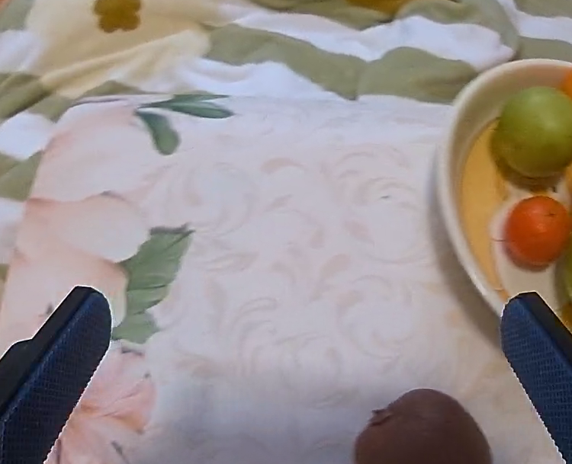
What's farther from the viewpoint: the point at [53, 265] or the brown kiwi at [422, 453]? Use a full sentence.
As for the point at [53, 265] and the brown kiwi at [422, 453], the farther away is the point at [53, 265].

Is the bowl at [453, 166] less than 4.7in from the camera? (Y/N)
N

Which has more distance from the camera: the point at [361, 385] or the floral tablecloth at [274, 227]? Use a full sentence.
Comparing the point at [361, 385] and the floral tablecloth at [274, 227], the more distant object is the floral tablecloth at [274, 227].

